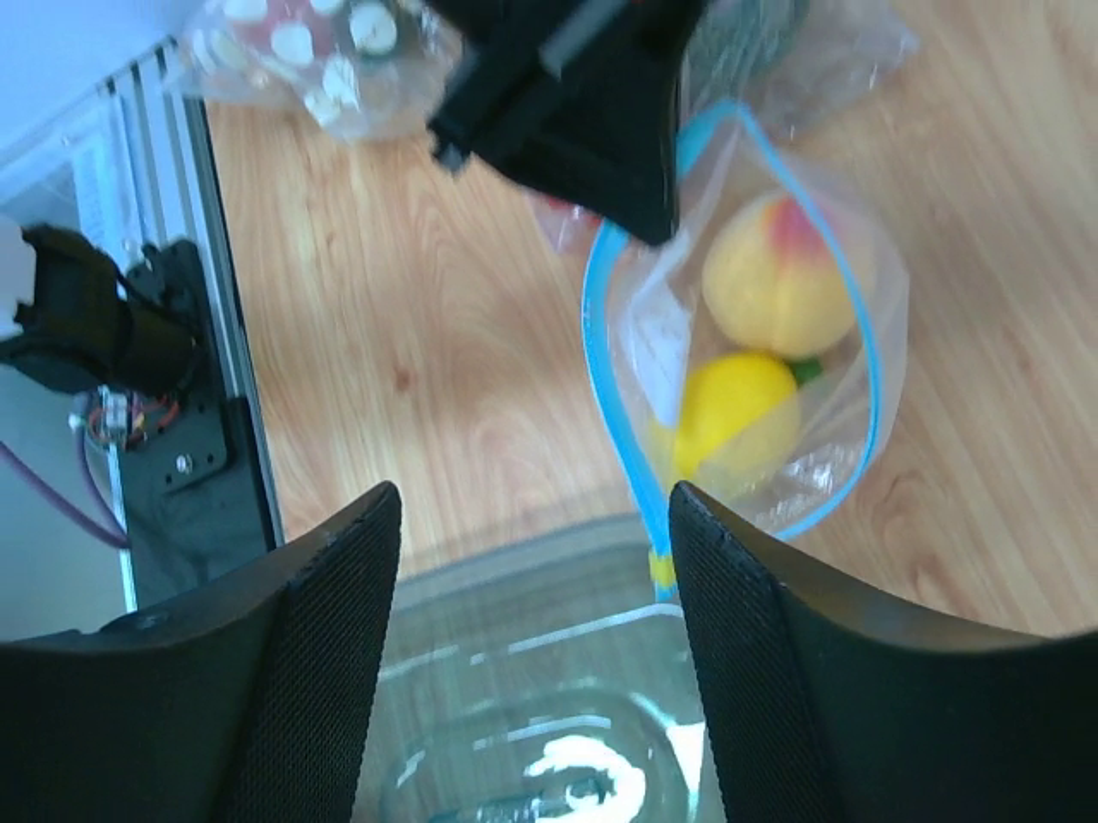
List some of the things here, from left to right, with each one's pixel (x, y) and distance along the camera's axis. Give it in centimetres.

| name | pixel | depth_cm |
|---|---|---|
| clear plastic bag | [362, 69] | 43.6 |
| clear plastic container | [544, 679] | 37.3 |
| yellow lemon | [740, 412] | 30.7 |
| yellow lemon | [771, 282] | 29.3 |
| clear plastic bag | [795, 62] | 35.1 |

